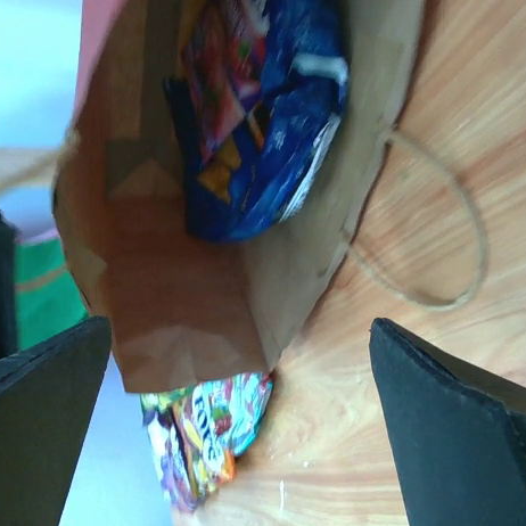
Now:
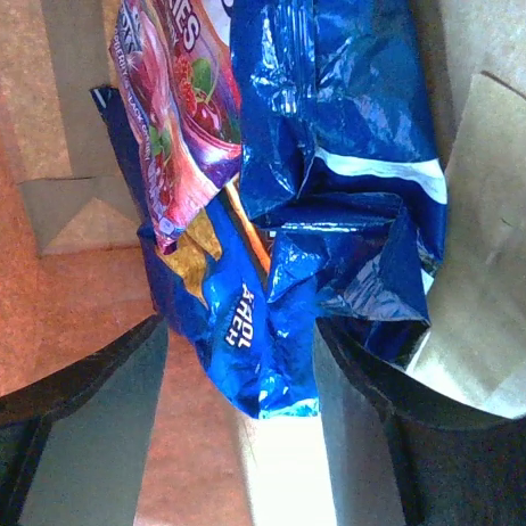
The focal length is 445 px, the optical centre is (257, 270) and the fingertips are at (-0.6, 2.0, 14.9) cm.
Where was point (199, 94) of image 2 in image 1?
[241, 58]
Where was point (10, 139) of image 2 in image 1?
[108, 106]
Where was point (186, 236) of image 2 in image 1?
[218, 160]
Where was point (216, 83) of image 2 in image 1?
[251, 50]
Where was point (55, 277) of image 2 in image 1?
[116, 211]
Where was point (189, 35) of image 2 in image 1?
[239, 29]
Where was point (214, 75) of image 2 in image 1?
[250, 46]
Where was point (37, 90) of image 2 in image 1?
[130, 77]
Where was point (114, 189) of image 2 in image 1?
[164, 152]
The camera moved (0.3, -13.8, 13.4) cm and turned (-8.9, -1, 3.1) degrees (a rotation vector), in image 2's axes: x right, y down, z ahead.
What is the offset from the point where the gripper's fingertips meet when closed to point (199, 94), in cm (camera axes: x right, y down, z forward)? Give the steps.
Match in image 1: (241, 58)
Lens distortion: small
Corrected for the turn = (241, 58) rotated by (8.9, 1, -3.1) degrees = (233, -33)
Parallax in y = -33 − 94 = -127 px
Pixels from centre = -33 − 270 = -303 px
Depth = (focal length × move down − pixels from centre × move ahead) ÷ parallax = (445 × (-13.8) − (-303) × 13.4) ÷ (-127) = (-6141 − (-4060.2)) ÷ (-127) = -2080.8 ÷ (-127) = 16.4 cm
Right of the camera = (x − centre x) × depth ÷ focal length = (199 − 257) × 16.4 ÷ 445 = -2.1 cm
Down from the camera = (y − centre y) × depth ÷ focal length = (94 − 270) × 16.4 ÷ 445 = -6.5 cm
Offset = (right, down, depth) − fingertips = (-2.1, -6.5, 16.4) − (-0.6, 2.0, 14.9) = (-1.5, -8.5, 1.5) cm
Between the fingers? no
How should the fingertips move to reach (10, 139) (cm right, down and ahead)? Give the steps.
Match in image 1: (108, 106)
Lens distortion: small
Corrected for the turn = (108, 106) rotated by (8.9, 1, -3.1) degrees = (95, 32)
Parallax in y = 32 − 139 = -107 px
Pixels from centre = 32 − 270 = -238 px
Depth = (focal length × move down − pixels from centre × move ahead) ÷ parallax = (445 × (-13.8) − (-238) × 13.4) ÷ (-107) = (-6141 − (-3189.2)) ÷ (-107) = -2951.8 ÷ (-107) = 27.6 cm
Right of the camera ≈ -15.5 cm
Down from the camera ≈ -8.2 cm
Offset = (right, down, depth) − fingertips = (-15.5, -8.2, 27.6) − (-0.6, 2.0, 14.9) = (-14.9, -10.2, 12.7) cm
Between the fingers? no
